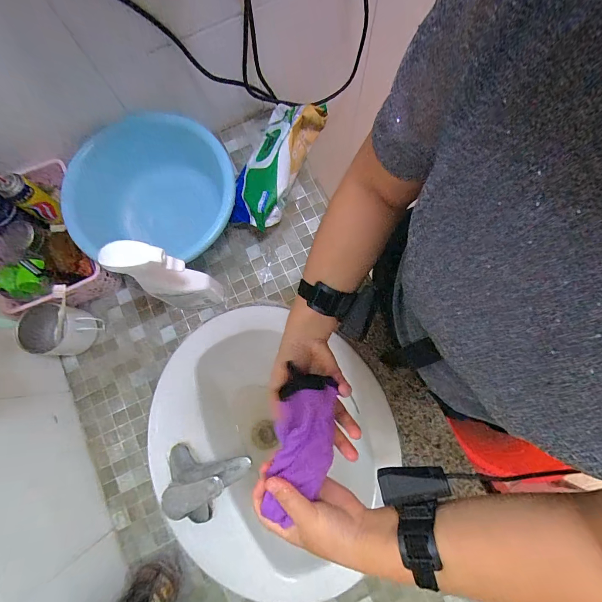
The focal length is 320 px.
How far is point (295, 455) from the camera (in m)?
0.339
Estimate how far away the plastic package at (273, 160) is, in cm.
60.0
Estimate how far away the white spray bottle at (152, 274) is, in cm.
49.1
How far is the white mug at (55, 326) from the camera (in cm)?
55.8
